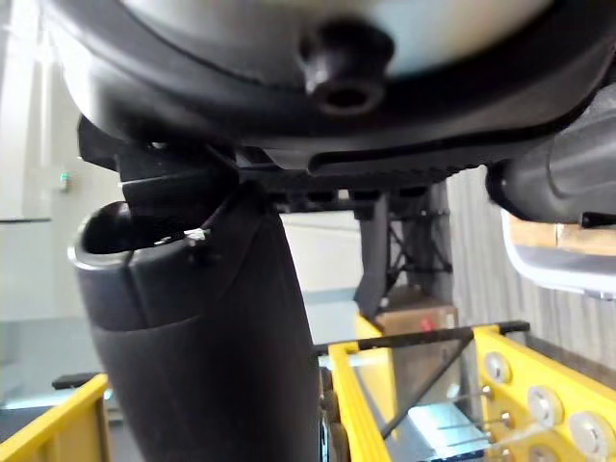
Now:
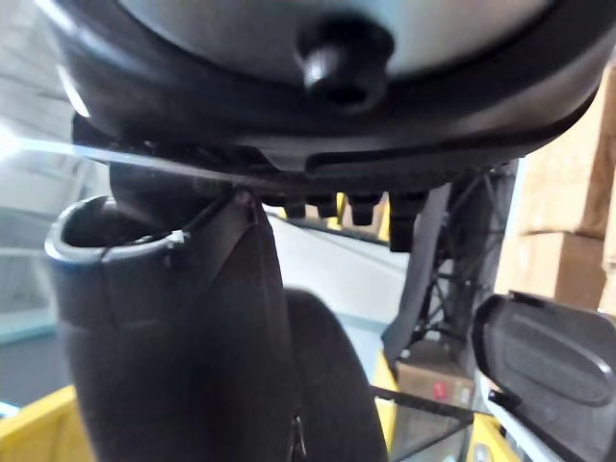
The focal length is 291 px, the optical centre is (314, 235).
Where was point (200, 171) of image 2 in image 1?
moved
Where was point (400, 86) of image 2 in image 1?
on the gripper
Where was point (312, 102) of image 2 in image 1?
on the gripper
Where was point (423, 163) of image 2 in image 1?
on the gripper
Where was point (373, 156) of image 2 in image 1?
on the gripper
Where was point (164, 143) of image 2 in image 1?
on the gripper
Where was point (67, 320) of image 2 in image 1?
on the gripper
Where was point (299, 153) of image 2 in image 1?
on the gripper
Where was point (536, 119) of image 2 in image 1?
on the gripper
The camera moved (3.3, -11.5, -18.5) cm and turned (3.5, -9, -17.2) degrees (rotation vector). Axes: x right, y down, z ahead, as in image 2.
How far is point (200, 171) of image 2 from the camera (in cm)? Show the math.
Same point in image 1: it moved, so can't triangulate
Depth ~ 6.3 cm
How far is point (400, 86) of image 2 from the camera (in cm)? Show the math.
Same point in image 1: it moves with the camera, so can't triangulate
Depth ~ 5.2 cm
